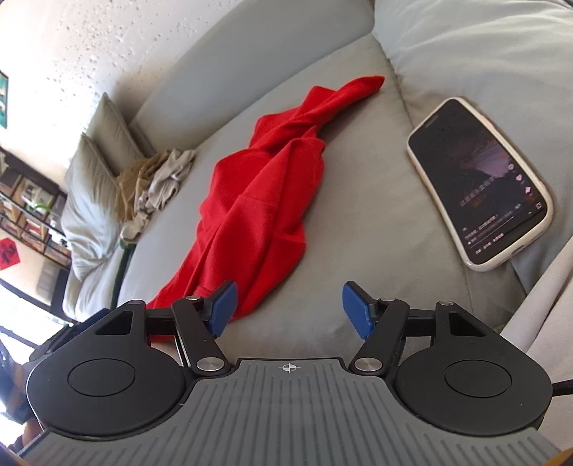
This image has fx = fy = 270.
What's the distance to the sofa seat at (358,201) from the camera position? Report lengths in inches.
About 10.3 inches

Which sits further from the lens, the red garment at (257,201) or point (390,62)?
Point (390,62)

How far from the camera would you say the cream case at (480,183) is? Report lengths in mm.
About 166 millimeters

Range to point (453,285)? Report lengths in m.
About 0.166 meters

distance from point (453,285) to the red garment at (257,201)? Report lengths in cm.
About 18.1 centimeters

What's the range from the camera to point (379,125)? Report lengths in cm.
About 30.5 centimeters

